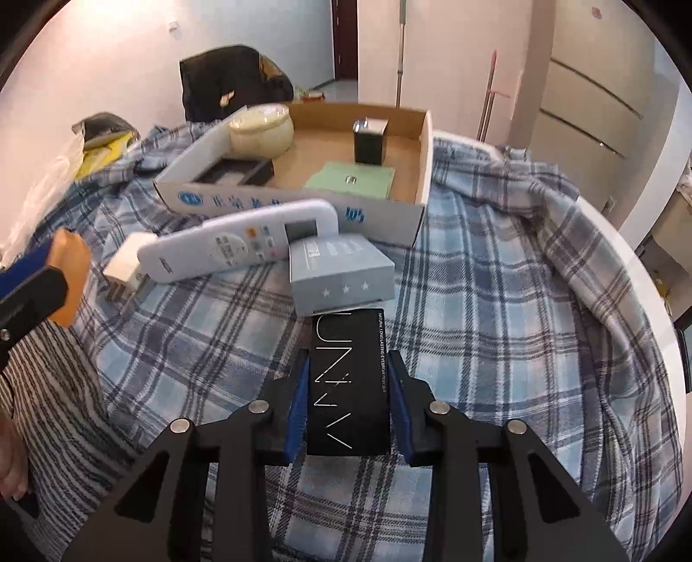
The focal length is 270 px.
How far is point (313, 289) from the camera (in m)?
0.117
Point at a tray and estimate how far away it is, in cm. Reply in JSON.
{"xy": [317, 150], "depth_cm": 26.6}
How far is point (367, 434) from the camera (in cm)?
9.6
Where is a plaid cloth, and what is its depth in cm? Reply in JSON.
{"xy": [498, 303], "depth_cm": 15.6}
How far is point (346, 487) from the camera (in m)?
0.100
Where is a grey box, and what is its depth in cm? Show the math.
Position in the image: (342, 273)
Edge pixels: (290, 280), (392, 262)
Apparent span = √((392 - 290)² + (280 - 262)²) = 104 px
Real span ≈ 4.7 cm
Depth = focal length · real span / apparent span = 270 · 4.7 / 104 = 12.2 cm
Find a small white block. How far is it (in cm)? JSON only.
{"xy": [126, 260], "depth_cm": 16.2}
